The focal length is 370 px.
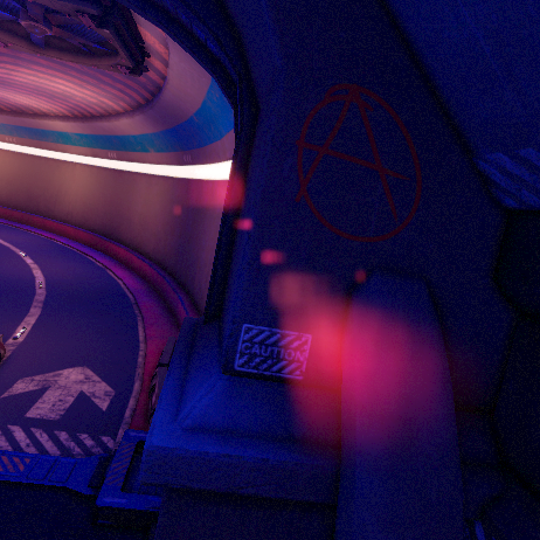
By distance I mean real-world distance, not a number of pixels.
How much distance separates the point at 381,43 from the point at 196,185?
17.9m

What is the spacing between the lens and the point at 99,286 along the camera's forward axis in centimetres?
2340

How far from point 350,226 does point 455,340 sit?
6.96ft

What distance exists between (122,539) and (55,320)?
12.0 meters

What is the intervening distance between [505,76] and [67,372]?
46.9 ft

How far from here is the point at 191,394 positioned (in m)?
4.86

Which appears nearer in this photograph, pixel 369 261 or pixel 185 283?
pixel 369 261

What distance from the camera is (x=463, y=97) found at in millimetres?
4148

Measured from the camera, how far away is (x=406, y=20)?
4102 mm

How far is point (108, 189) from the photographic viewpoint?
33.7 m

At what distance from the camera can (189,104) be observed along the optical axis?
50.2ft

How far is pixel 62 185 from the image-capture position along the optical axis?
124ft

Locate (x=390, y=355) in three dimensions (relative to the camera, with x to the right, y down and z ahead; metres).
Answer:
(1.33, 0.93, 4.31)

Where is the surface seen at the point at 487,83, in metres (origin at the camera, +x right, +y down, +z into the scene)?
(2.21, -1.91, 3.74)

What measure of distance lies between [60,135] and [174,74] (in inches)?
1160

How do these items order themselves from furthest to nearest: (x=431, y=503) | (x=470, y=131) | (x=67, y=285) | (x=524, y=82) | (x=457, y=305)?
(x=67, y=285) > (x=457, y=305) > (x=470, y=131) > (x=431, y=503) > (x=524, y=82)

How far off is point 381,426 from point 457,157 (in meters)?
3.31

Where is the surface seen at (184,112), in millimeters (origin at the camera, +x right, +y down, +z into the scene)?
(-4107, -7513, 17054)

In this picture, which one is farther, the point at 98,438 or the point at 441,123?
the point at 98,438

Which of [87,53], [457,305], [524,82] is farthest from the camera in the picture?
[87,53]

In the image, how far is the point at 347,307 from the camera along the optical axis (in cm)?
484

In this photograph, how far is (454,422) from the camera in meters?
4.33

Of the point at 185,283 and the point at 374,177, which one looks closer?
the point at 374,177
